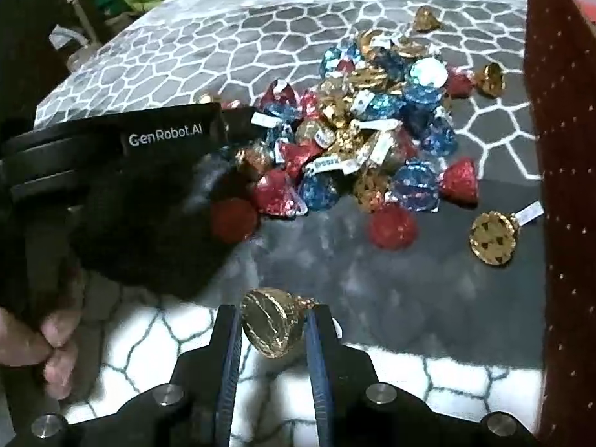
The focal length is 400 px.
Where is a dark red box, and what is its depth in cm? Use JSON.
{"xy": [595, 204], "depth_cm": 8.8}
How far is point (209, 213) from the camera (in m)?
0.21
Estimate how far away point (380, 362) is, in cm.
13.7
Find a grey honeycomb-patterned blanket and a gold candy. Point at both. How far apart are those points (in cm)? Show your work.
Grey honeycomb-patterned blanket: pixel (169, 338), depth ≈ 16.7 cm
Gold candy: pixel (275, 323), depth ≈ 12.0 cm
Offset in the image plane ≈ 5.1 cm
Depth offset = 16.7 − 12.0 = 4.7 cm
Straight-line distance = √(offset in the image plane² + depth offset²) = √(5.1² + 4.7²) = 6.9 cm
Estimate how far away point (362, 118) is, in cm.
19.4
